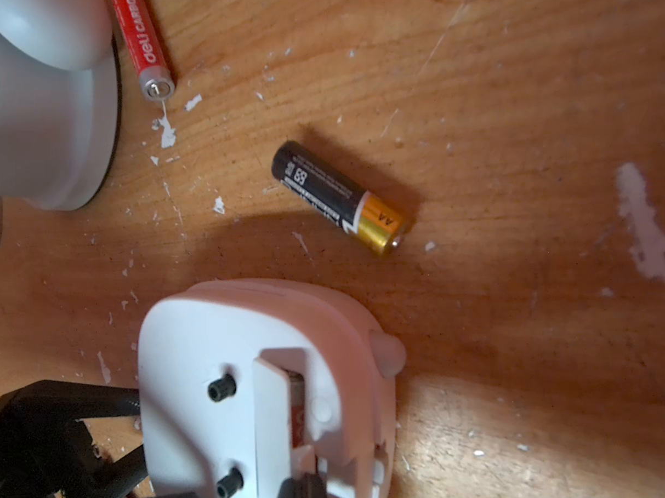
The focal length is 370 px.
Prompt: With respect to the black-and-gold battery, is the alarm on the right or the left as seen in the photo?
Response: Left.

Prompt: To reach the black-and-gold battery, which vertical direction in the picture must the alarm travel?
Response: Up.

